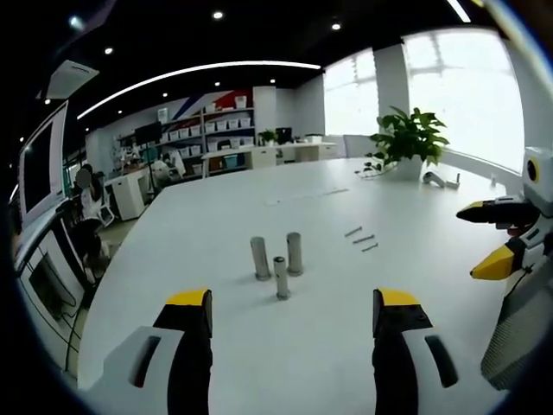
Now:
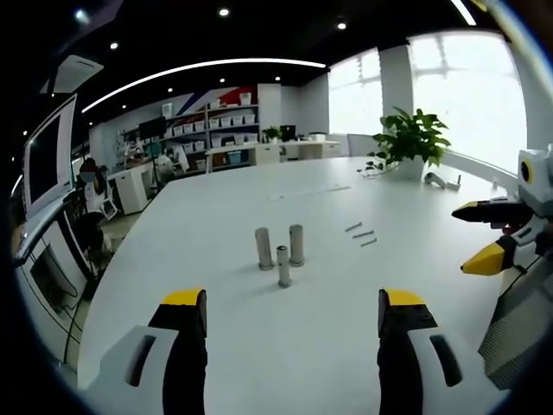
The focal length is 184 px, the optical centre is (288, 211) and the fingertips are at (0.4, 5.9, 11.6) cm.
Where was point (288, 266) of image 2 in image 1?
[287, 276]
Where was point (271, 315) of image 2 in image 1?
[270, 328]
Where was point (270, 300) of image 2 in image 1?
[268, 311]
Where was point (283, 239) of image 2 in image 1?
[280, 249]
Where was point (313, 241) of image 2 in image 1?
[311, 247]
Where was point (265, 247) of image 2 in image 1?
[262, 256]
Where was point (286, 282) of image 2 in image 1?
[284, 293]
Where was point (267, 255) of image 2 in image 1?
[264, 264]
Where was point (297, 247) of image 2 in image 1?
[295, 256]
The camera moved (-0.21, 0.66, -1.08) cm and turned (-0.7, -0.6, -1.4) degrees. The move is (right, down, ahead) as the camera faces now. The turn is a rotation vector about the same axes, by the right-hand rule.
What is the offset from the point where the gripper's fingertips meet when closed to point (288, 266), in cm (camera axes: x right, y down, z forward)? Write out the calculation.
Same point in image 1: (287, 276)
Lens distortion: small
Corrected for the turn = (287, 276) rotated by (0.7, 0.6, 1.4) degrees = (287, 273)
Disparity in y = 273 − 266 = 7 px, too small to triangulate
Estimated depth ≈ 22.6 cm
Right of the camera ≈ 0.1 cm
Down from the camera ≈ 7.0 cm
Offset = (right, down, depth) − fingertips = (0.1, 7.0, 22.6) − (0.4, 5.9, 11.6) = (-0.3, 1.1, 11.0) cm
Would closing now pinch that exact spot? no
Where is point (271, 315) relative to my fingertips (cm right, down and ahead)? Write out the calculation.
Same point in image 1: (270, 328)
Lens distortion: too large to triangulate
Estimated depth ≈ 19.2 cm
Right of the camera ≈ -2.0 cm
Down from the camera ≈ 12.3 cm
Offset = (right, down, depth) − fingertips = (-2.0, 12.3, 19.2) − (0.4, 5.9, 11.6) = (-2.4, 6.4, 7.6) cm
Would closing now pinch that exact spot? no
